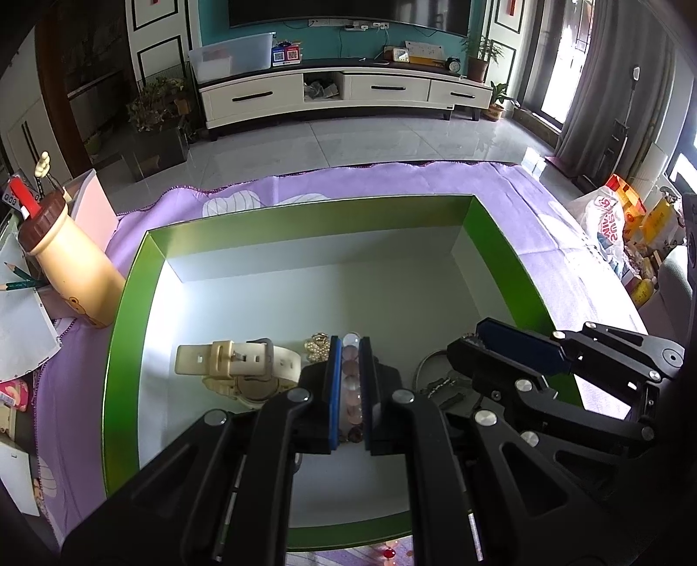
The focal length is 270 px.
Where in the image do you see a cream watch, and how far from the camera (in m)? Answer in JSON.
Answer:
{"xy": [235, 362], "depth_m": 0.130}

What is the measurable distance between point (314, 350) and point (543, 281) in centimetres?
25.5

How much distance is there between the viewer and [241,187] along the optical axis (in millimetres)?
319

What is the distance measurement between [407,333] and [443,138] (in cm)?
166.6

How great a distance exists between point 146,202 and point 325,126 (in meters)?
1.13

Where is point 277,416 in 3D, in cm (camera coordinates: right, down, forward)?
(-2.1, 4.1, 6.8)

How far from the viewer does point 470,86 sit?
145.3 cm

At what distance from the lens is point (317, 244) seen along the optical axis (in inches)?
8.66

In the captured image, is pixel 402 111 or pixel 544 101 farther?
pixel 544 101

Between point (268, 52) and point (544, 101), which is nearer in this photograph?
point (268, 52)

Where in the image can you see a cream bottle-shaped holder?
(70, 261)

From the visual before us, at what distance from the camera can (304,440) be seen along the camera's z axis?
0.07 meters

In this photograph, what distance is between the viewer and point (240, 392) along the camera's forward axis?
0.16 m

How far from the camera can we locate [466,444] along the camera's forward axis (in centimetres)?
6.2

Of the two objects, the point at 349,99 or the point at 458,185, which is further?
the point at 349,99

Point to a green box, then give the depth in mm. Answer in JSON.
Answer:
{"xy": [131, 305], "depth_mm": 140}

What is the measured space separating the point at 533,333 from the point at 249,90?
1.66m

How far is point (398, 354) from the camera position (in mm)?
196

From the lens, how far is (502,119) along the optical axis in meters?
1.96

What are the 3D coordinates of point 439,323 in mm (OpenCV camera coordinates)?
(76, 40, 212)
